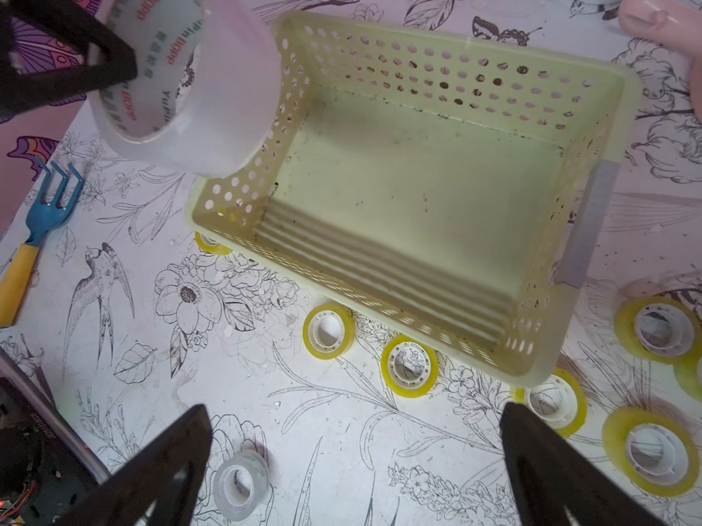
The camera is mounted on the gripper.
Q: Point the gripper at the tape at [651, 450]: going by the camera picture, up or down?
A: Down
Q: gripper to the tape at [651, 450]: go left or go right?
A: Right
Q: Along the approach direction, how far is the tape at [651, 450] past the fingertips?
A: Approx. 0.079 m
